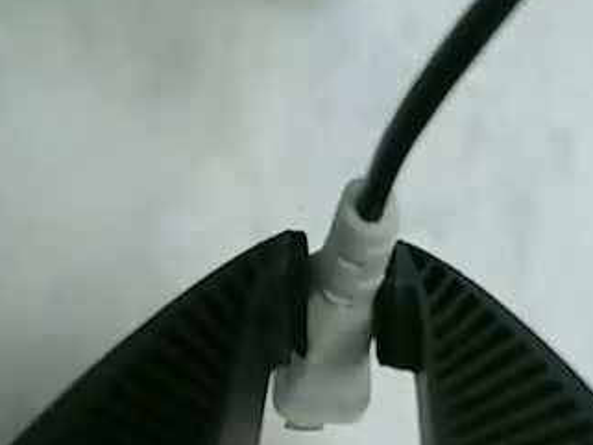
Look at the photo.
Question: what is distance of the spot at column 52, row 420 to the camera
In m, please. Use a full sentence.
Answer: Relative to the camera, the spot at column 52, row 420 sits at a depth of 0.096 meters.

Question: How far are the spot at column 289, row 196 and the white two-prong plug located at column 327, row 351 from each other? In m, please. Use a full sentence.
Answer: Between the spot at column 289, row 196 and the white two-prong plug located at column 327, row 351, the distance is 0.080 meters.

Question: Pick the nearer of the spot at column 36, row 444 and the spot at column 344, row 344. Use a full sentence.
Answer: In the depth comparison of the spot at column 36, row 444 and the spot at column 344, row 344, the closer one is the spot at column 36, row 444.

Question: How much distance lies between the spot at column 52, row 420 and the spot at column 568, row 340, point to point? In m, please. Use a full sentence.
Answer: Between the spot at column 52, row 420 and the spot at column 568, row 340, the distance is 0.154 meters.

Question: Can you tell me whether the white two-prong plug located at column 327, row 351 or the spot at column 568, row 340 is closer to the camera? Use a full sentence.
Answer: Weighing the white two-prong plug located at column 327, row 351 against the spot at column 568, row 340 for camera distance, the nearer is the white two-prong plug located at column 327, row 351.

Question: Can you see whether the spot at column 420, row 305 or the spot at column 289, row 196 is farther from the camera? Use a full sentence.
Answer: Of the pair the spot at column 420, row 305 and the spot at column 289, row 196, the one farther out is the spot at column 289, row 196.

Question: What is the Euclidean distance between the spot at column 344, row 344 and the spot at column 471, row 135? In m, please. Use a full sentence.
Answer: The real-world distance between the spot at column 344, row 344 and the spot at column 471, row 135 is approximately 0.086 meters.

